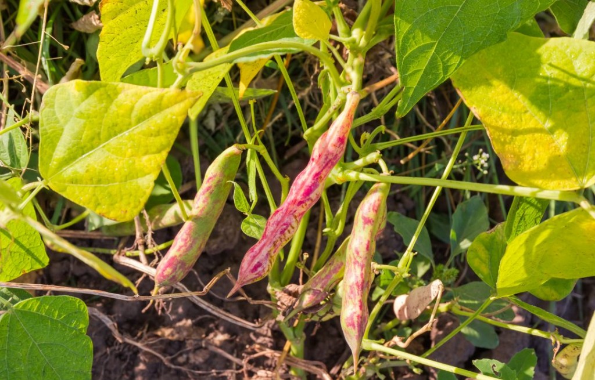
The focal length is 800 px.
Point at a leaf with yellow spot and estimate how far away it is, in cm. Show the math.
Pixel: (108, 142)
Opposite edges: (44, 177), (197, 93)
Apparent size = sqrt((197 - 44)^2 + (177 - 93)^2) = 175 px
True size ≈ 9.2 cm
Distance from the camera = focal length * true size / apparent size = 800 * 9.2 / 175 = 42.1 cm
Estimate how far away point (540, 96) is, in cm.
43.0
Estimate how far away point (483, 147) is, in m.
0.66
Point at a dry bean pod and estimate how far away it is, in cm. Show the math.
Pixel: (298, 198)
Opposite edges: (230, 295), (357, 95)
Apparent size = sqrt((357 - 230)^2 + (295 - 95)^2) = 237 px
True size ≈ 13.0 cm
Distance from the camera = focal length * true size / apparent size = 800 * 13.0 / 237 = 43.9 cm
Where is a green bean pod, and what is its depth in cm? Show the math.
Pixel: (200, 219)
Opposite edges: (165, 285), (237, 145)
Apparent size = sqrt((237 - 165)^2 + (285 - 145)^2) = 157 px
True size ≈ 9.5 cm
Distance from the camera = focal length * true size / apparent size = 800 * 9.5 / 157 = 48.4 cm
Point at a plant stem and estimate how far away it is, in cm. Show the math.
Pixel: (417, 233)
Opposite edges: (365, 336), (470, 114)
Apparent size = sqrt((470 - 365)^2 + (336 - 114)^2) = 246 px
True size ≈ 15.5 cm
Distance from the camera = focal length * true size / apparent size = 800 * 15.5 / 246 = 50.4 cm
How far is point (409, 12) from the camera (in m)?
0.42
